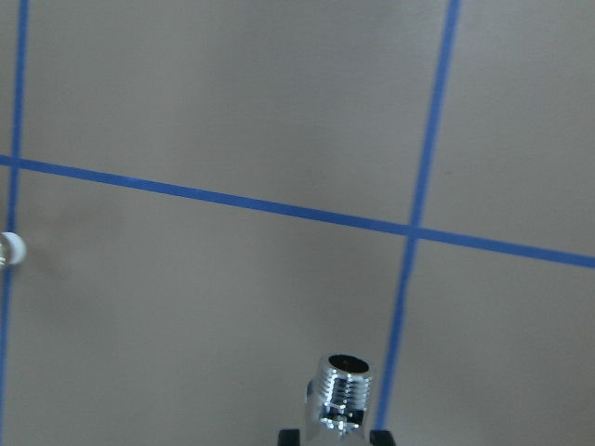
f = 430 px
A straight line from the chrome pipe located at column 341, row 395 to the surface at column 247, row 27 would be 33.4 centimeters long.
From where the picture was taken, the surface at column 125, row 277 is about 42.2 centimeters away.
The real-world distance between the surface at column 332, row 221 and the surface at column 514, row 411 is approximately 23.6 centimeters.
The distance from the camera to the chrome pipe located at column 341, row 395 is 15.7 centimeters.
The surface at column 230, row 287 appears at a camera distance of 40.9 centimeters.
